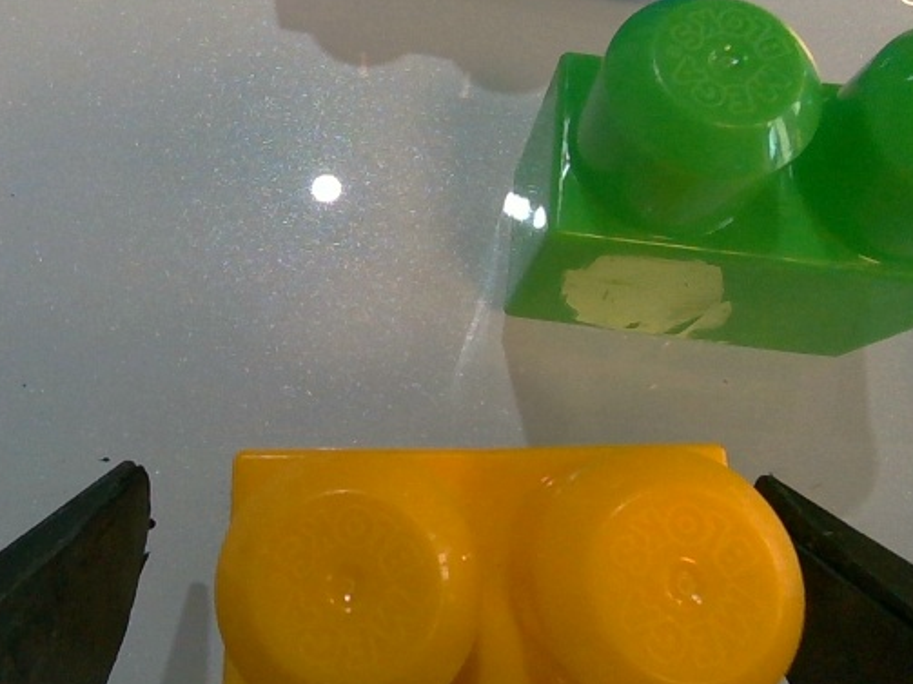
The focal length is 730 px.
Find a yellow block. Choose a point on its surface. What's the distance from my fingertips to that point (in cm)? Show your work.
Where the fingertips would meet: at (438, 493), depth: about 10.2 cm
Yellow block: at (396, 585), depth: about 6.6 cm
Forward = object depth - fingertip depth = 6.6 - 10.2 = -3.6 cm
Right of the fingertips: about -0.7 cm
Down from the fingertips: about 0.1 cm
Straight-line distance = sqrt(forward^2 + right^2 + down^2) = sqrt((-3.6)^2 + (-0.7)^2 + 0.1^2) = 3.7 cm
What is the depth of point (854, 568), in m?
0.079
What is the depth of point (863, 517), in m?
0.128
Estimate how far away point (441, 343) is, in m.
0.137
